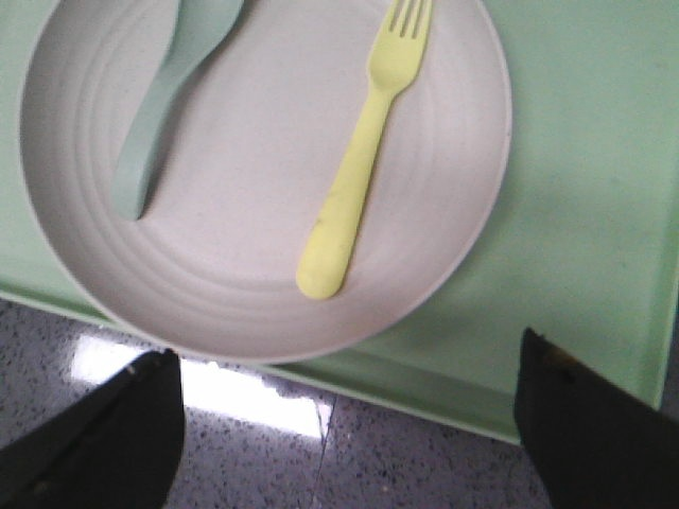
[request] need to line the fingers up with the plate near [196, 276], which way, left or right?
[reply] Left, no doubt.
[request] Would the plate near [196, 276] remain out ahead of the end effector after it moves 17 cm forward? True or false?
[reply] False.
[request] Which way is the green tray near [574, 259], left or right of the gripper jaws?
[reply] For the green tray near [574, 259], it's right.
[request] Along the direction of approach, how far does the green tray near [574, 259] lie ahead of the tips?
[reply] Roughly 13.6 cm.
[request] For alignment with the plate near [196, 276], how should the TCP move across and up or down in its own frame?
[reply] To center the plate near [196, 276] on the tool axis, the gripper moves 7.1 cm left and 3.3 cm down.
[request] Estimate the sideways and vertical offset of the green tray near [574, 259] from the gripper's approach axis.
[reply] Move the gripper 11.0 cm right and 2.5 cm down.
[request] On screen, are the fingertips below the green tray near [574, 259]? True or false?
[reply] True.
